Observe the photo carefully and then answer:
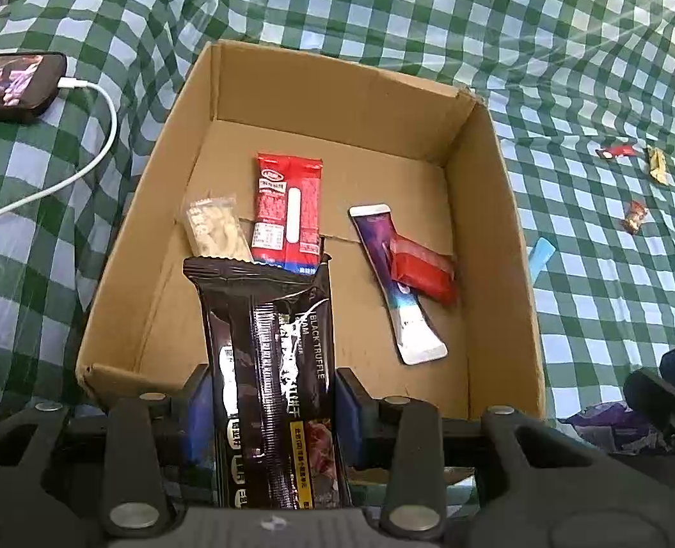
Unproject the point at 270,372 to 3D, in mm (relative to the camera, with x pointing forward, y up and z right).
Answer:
(141, -30, -20)

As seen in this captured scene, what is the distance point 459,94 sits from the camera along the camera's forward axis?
0.43 m

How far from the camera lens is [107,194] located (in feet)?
1.26

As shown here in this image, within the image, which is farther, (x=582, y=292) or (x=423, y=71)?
(x=423, y=71)

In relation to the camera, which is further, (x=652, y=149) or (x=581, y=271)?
(x=652, y=149)

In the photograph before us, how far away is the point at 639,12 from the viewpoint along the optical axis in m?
0.60

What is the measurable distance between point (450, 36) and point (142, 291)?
1.909ft

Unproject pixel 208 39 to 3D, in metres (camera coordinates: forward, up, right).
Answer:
(0.565, 0.314, -0.165)

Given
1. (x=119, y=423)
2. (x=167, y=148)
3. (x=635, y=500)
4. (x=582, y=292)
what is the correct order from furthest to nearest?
(x=582, y=292) → (x=167, y=148) → (x=119, y=423) → (x=635, y=500)

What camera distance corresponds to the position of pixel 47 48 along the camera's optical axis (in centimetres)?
31.7

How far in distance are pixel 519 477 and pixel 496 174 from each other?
358mm

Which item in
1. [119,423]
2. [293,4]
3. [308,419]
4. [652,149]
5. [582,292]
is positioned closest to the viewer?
[119,423]

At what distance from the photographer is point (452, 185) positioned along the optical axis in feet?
1.58

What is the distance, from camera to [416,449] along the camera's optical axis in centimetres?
8.2

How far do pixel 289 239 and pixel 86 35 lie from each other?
0.881ft

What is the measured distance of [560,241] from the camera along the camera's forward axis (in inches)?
20.78

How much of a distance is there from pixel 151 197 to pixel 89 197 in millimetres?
72

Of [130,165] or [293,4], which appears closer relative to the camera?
[130,165]

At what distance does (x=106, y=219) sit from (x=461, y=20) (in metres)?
0.57

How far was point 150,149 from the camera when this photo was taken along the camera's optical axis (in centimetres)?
47.3

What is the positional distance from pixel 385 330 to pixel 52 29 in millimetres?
398

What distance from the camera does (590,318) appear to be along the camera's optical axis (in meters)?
0.47

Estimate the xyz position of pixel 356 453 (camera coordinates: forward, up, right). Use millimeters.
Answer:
(103, -40, 5)
